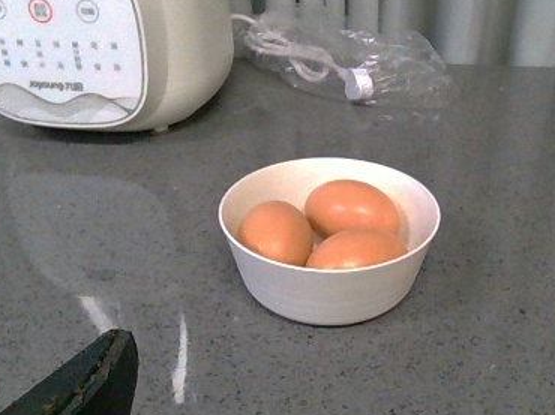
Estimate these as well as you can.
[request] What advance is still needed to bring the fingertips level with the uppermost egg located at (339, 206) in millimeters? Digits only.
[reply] 227
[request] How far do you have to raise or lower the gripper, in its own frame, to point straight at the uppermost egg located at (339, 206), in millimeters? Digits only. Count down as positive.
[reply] 101
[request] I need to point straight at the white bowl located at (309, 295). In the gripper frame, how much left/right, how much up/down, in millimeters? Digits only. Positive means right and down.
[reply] (-13, 111)
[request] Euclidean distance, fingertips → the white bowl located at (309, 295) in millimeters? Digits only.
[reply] 192
